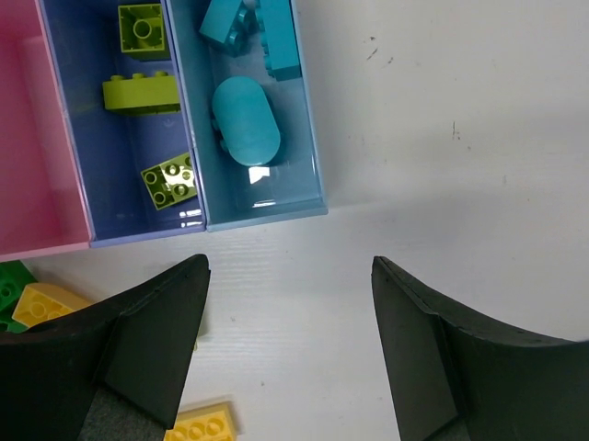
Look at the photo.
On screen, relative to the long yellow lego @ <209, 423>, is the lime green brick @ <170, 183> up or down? up
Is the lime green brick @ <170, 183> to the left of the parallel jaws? yep
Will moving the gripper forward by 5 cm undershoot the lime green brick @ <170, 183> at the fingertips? yep
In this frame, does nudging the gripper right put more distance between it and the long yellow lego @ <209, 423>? yep
